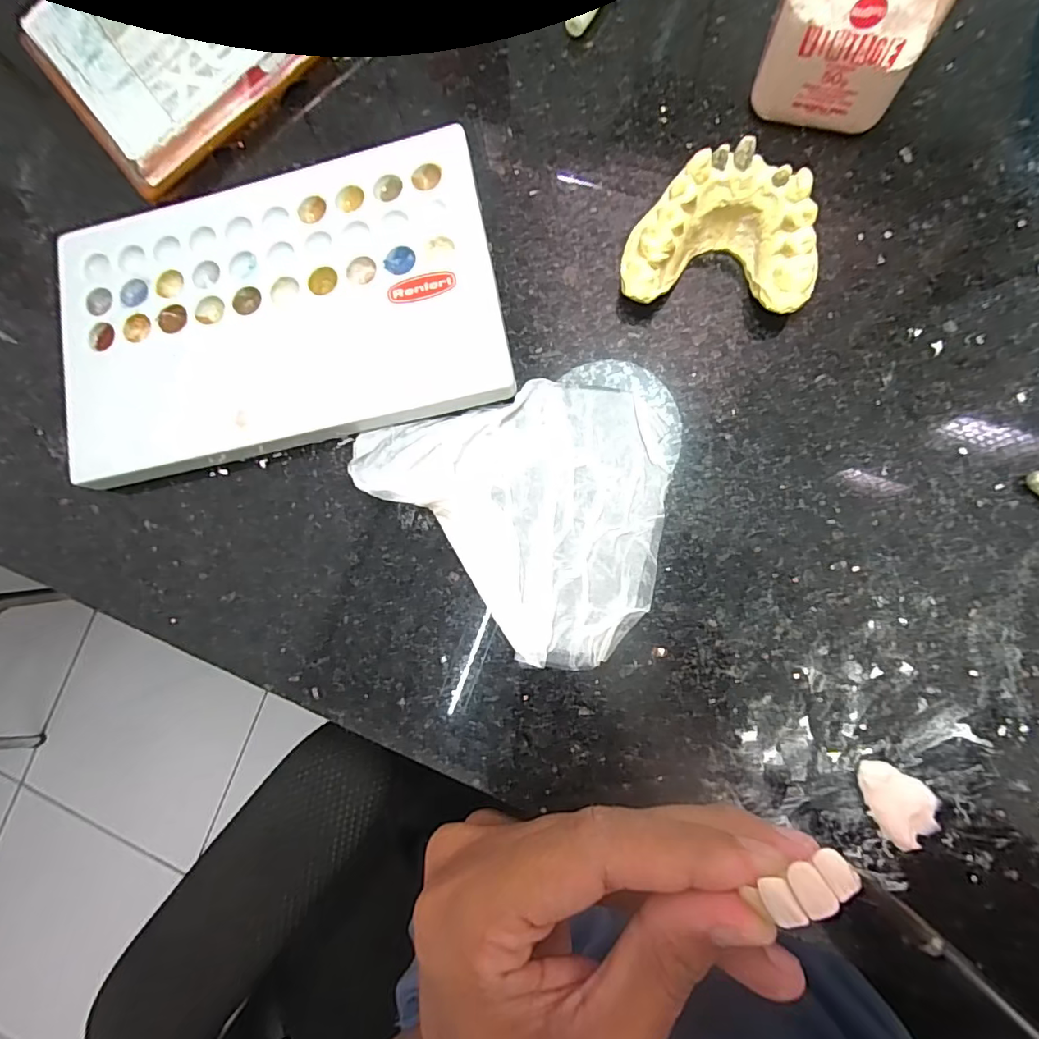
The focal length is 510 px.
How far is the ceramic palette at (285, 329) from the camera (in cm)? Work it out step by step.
Edges: (62, 358), (491, 258)
Actual size ≈ 15.1 cm
Apparent size = √((491 − 62)² + (358 − 258)²) = 441 px
Depth = focal length × actual size / apparent size = 510 × 15.1 / 441 = 17.5 cm
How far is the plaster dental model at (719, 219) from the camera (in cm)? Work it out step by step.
Edges: (621, 253), (818, 252)
Actual size ≈ 5.9 cm
Apparent size = √((818 − 621)² + (253 − 252)²) = 197 px
Depth = focal length × actual size / apparent size = 510 × 5.9 / 197 = 15.3 cm
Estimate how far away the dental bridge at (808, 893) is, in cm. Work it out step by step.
Edges: (759, 914), (853, 867)
Actual size ≈ 2.3 cm
Apparent size = √((853 − 759)² + (914 − 867)²) = 105 px
Depth = focal length × actual size / apparent size = 510 × 2.3 / 105 = 11.2 cm
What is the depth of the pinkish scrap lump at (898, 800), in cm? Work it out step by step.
Edges: (860, 761), (932, 834)
Actual size ≈ 2.8 cm
Apparent size = √((932 − 860)² + (834 − 761)²) = 103 px
Depth = focal length × actual size / apparent size = 510 × 2.8 / 103 = 13.9 cm
